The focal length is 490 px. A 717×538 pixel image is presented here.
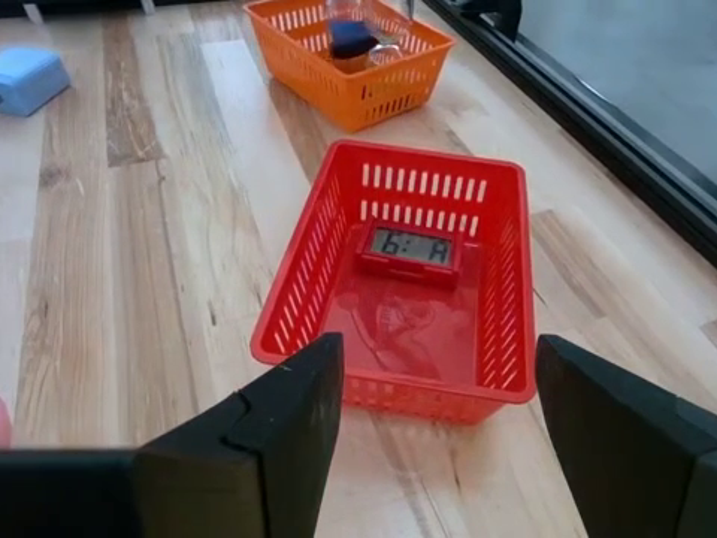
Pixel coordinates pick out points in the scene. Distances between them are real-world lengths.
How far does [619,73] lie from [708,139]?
0.623 metres

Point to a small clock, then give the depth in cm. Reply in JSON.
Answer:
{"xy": [410, 250], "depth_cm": 28.9}

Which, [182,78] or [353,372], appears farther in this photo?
[182,78]

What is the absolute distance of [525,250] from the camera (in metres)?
0.228

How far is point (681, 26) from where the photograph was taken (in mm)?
2820

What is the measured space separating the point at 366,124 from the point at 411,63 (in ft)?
0.194

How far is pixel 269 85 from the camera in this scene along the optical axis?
444mm

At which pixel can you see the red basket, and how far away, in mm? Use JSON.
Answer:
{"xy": [308, 284], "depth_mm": 247}

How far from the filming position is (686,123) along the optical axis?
6.915ft

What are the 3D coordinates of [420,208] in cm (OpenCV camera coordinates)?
(3.9, -3.8, 30.3)

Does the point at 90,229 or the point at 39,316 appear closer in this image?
the point at 39,316

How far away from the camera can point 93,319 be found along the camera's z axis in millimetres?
273

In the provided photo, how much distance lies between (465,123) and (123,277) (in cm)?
28.7

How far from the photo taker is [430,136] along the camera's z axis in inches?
15.54

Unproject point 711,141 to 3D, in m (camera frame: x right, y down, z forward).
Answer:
(1.564, -0.566, 2.017)

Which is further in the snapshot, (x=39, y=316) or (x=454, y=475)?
(x=39, y=316)

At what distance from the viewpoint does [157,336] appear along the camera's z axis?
0.265m

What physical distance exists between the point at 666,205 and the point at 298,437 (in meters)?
0.348

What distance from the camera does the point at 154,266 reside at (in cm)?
29.8
